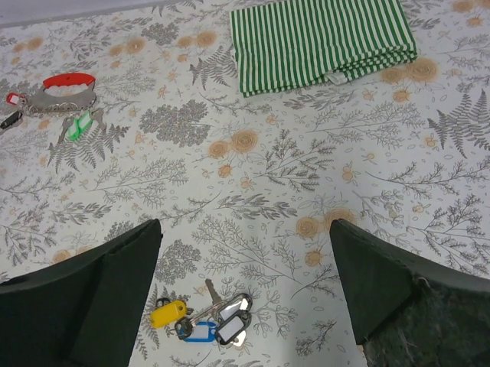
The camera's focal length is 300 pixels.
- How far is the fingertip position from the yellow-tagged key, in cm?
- Approximately 27.5 cm
